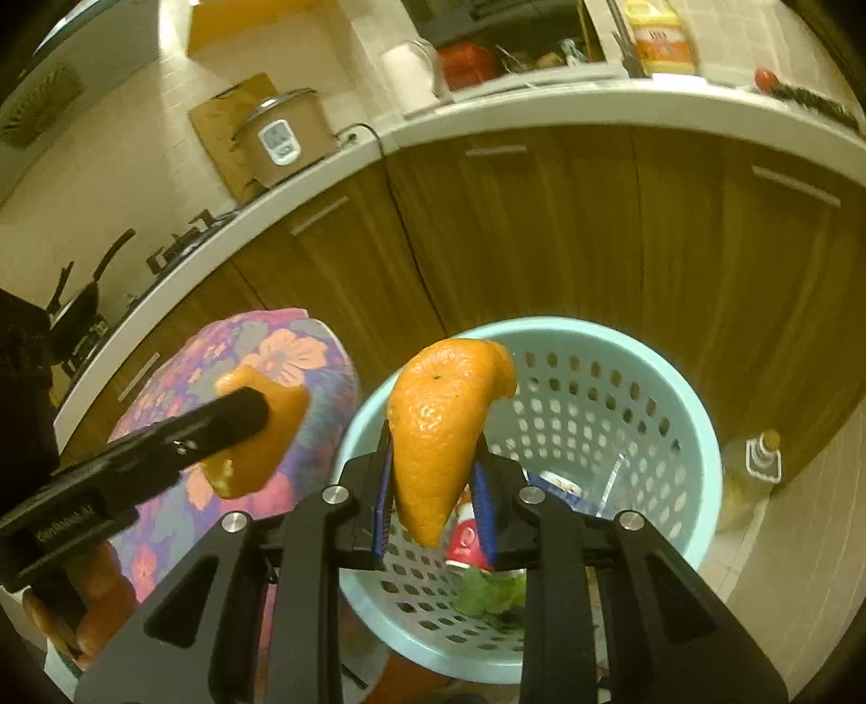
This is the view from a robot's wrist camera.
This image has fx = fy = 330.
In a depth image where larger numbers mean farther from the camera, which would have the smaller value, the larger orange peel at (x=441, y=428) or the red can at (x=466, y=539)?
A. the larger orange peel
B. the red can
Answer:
A. the larger orange peel
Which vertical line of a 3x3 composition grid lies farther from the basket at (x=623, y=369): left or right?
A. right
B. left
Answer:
B. left
